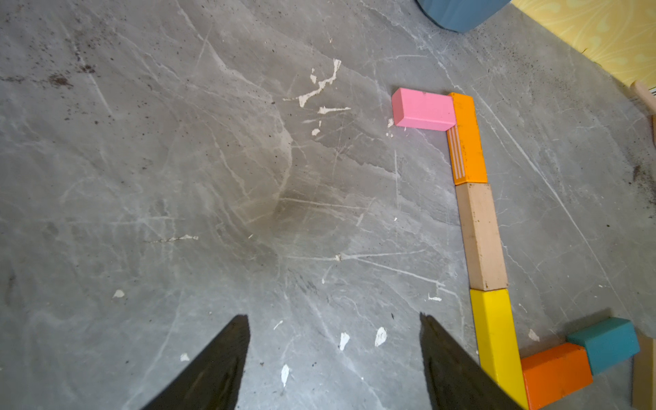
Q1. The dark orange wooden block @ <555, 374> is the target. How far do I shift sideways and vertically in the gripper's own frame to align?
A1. Shift 7.8 inches to the right and 5.2 inches down.

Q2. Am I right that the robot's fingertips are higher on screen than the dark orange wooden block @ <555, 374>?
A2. Yes.

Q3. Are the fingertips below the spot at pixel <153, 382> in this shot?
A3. No.

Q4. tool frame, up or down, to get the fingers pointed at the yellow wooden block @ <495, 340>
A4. In the tool frame, pointing straight at the yellow wooden block @ <495, 340> requires the gripper to move down.

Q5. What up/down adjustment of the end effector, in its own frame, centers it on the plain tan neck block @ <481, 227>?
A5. The up/down offset of the plain tan neck block @ <481, 227> from the tool axis, in the end effector's frame, is 1.0 inches down.

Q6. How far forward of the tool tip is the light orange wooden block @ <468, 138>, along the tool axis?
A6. Estimated 6.3 inches.

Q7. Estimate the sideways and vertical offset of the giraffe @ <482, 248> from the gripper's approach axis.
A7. Aligning the claw with the giraffe @ <482, 248> in gripper coordinates takes 5.3 inches to the right and 1.6 inches down.

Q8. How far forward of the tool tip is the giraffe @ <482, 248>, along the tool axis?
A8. Estimated 3.9 inches.

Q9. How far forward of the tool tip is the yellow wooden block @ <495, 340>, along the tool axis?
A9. Estimated 2.2 inches.

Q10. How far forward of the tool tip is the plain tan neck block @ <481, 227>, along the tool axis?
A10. Estimated 4.3 inches.

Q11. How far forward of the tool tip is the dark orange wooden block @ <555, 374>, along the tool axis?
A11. Estimated 2.0 inches.

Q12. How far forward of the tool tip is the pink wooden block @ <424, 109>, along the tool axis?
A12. Estimated 6.3 inches.

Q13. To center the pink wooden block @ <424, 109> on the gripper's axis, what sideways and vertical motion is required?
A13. The sideways and vertical offset from the gripper's axis to the pink wooden block @ <424, 109> is 3.4 inches to the right and 2.4 inches up.

